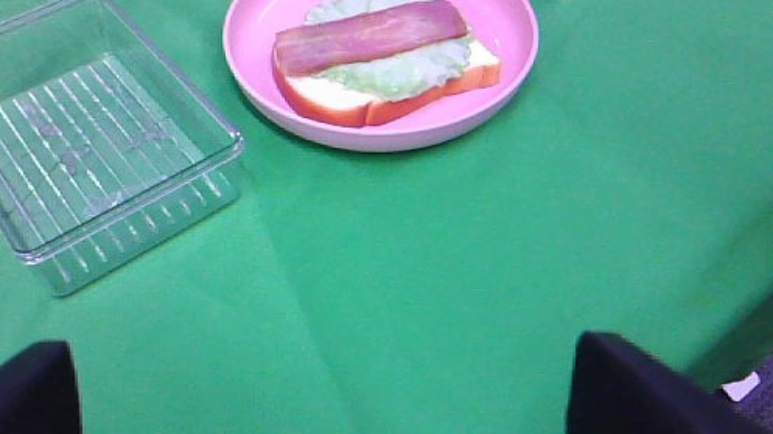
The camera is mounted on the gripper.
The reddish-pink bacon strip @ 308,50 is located 406 mm from the end effector's fingertips.
